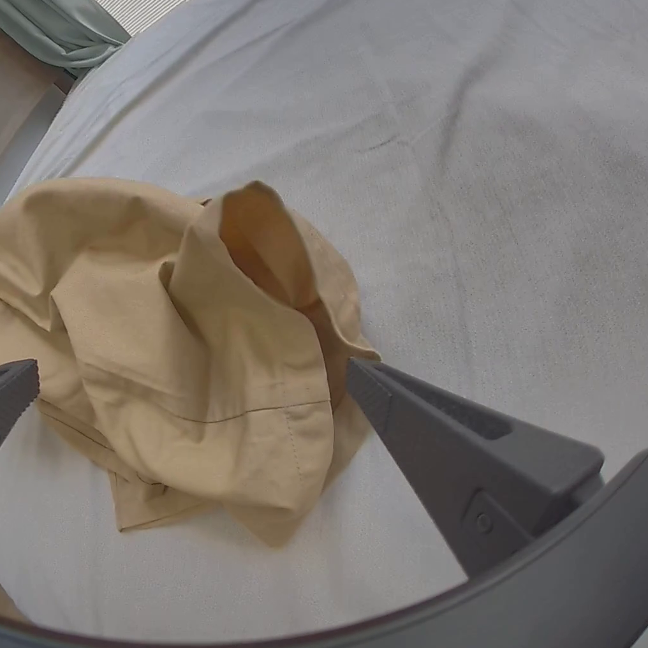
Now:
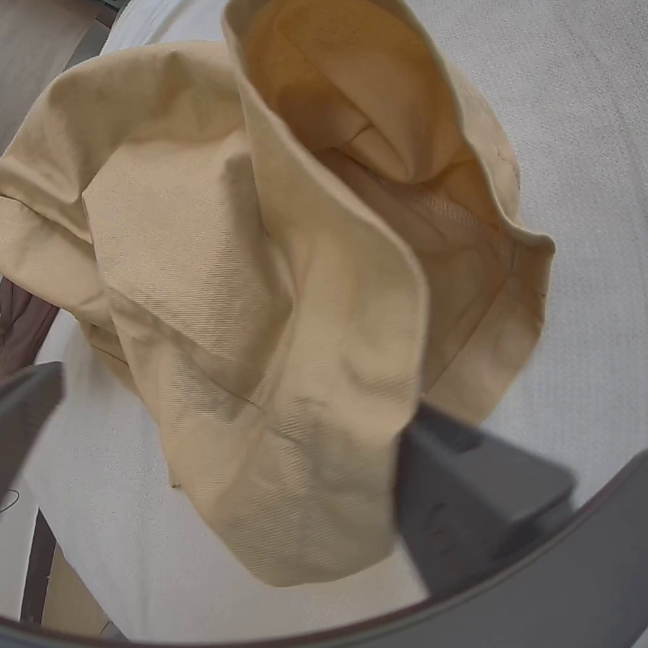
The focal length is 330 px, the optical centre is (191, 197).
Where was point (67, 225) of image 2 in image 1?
[28, 313]
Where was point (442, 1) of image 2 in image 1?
[344, 160]
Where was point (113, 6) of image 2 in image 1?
[72, 73]
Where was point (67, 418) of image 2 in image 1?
[15, 478]
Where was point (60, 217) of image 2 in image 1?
[23, 306]
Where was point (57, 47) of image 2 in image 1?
[13, 108]
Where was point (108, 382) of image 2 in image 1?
[57, 446]
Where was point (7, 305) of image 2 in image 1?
out of view
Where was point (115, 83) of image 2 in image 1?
[85, 210]
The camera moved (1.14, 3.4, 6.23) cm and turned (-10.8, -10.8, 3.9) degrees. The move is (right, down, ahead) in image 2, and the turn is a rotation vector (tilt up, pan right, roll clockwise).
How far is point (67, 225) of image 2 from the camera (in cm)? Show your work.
Same point in image 1: (28, 313)
Lens distortion: too large to triangulate
Depth by eye ≈ 21.7 cm
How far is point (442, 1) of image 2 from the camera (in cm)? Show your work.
Same point in image 1: (344, 160)
Lens distortion: too large to triangulate
Depth by eye ≈ 14.9 cm
